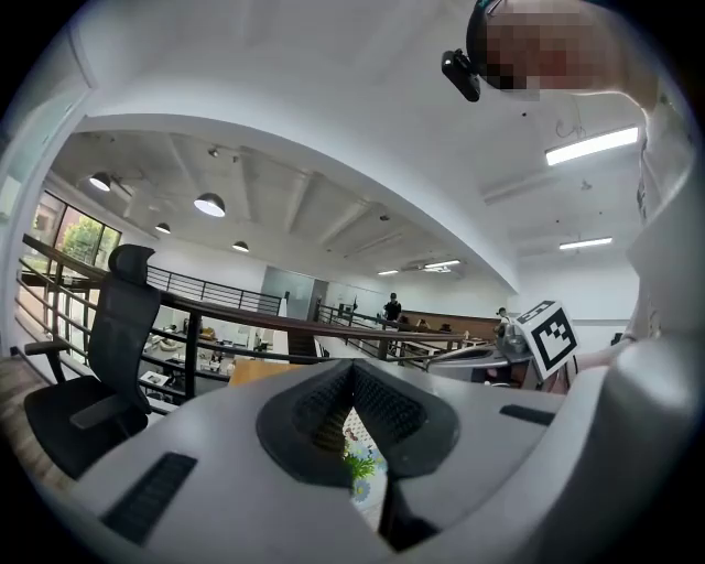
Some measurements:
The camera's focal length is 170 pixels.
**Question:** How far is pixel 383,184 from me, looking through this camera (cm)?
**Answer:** About 104.5 centimeters

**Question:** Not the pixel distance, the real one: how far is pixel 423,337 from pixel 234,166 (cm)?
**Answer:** About 409.7 centimeters

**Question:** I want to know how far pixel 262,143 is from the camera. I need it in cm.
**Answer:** About 78.8 centimeters

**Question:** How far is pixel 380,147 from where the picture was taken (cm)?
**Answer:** About 110.6 centimeters

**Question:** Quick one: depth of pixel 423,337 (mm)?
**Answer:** About 1423 millimeters

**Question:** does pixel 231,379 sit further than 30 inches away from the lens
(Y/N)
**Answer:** N

